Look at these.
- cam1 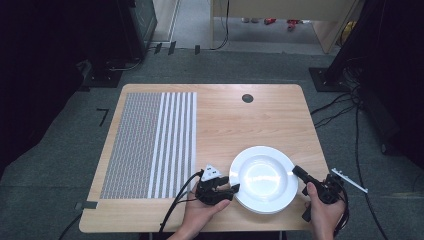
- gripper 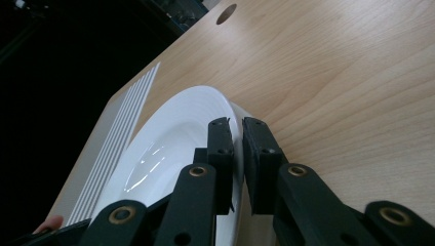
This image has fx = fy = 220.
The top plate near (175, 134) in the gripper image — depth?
21.3 centimetres
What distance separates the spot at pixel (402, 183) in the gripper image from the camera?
11.3 centimetres
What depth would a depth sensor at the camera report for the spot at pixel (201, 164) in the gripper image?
7.5 centimetres
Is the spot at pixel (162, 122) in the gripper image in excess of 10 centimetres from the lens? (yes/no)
yes
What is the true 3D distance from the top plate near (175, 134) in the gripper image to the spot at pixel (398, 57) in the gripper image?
18.1 centimetres
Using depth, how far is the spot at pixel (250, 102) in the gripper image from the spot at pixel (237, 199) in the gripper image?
15.7 centimetres
